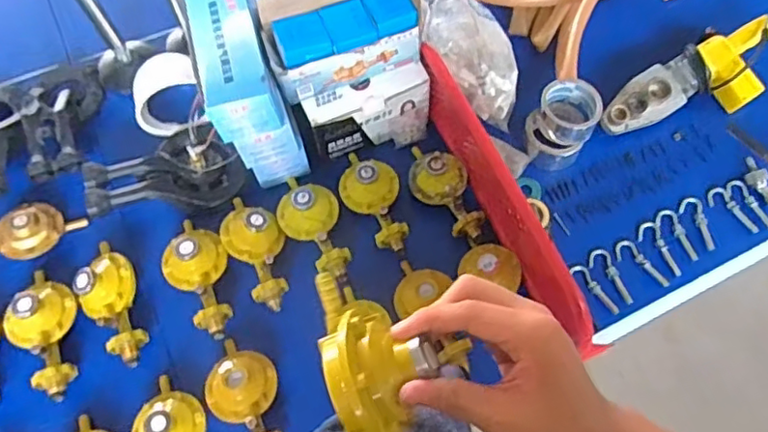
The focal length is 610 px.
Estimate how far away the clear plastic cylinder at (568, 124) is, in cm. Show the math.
Edges: (586, 81), (537, 165)
Actual span ≈ 14.5 cm
Span in pixels = √((586 - 537)² + (165 - 81)²) = 97 px
Depth = focal length × actual span / span in pixels = 610 × 14.5 / 97 = 91.2 cm
